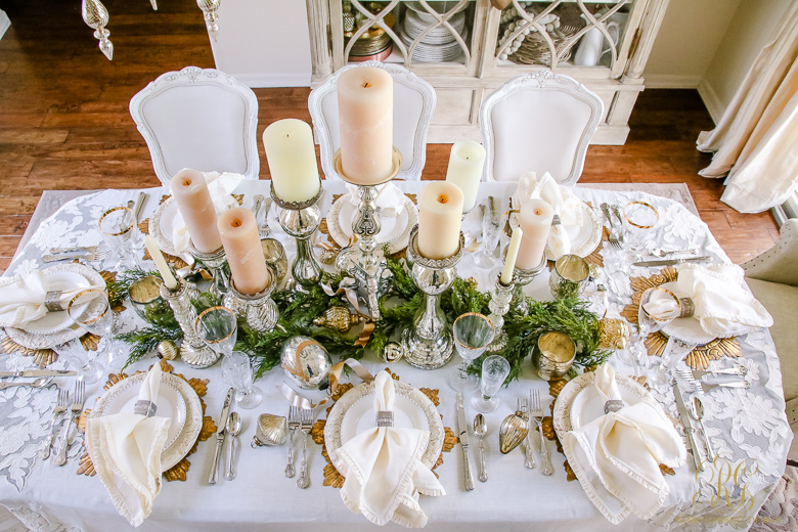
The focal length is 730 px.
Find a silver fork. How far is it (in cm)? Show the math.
Location: (73, 413)
Edge pixels: (58, 464), (82, 378)
Apparent span = sqrt((82 - 58)^2 + (464 - 378)^2) = 89 px
Physical span ≈ 20.6 cm
Distance = focal length * physical span / apparent span = 730 * 20.6 / 89 = 169.0 cm
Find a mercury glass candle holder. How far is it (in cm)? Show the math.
Location: (366, 241)
Edge pixels: (374, 319), (395, 147)
Apparent span = sqrt((395 - 374)^2 + (319 - 147)^2) = 173 px
Physical span ≈ 38.8 cm
Distance = focal length * physical span / apparent span = 730 * 38.8 / 173 = 163.7 cm
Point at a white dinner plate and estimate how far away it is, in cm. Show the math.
Location: (364, 418)
Edge pixels: (327, 418), (440, 418)
Apparent span = 440 - 327 = 113 px
Physical span ≈ 25.5 cm
Distance = focal length * physical span / apparent span = 730 * 25.5 / 113 = 164.7 cm
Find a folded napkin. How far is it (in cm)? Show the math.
Location: (130, 452)
Edge pixels: (126, 518), (152, 366)
Apparent span = sqrt((152 - 126)^2 + (518 - 366)^2) = 154 px
Physical span ≈ 32.2 cm
Distance = focal length * physical span / apparent span = 730 * 32.2 / 154 = 152.6 cm
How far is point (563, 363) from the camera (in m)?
1.693
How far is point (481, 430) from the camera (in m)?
1.646
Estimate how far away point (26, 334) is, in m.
1.780
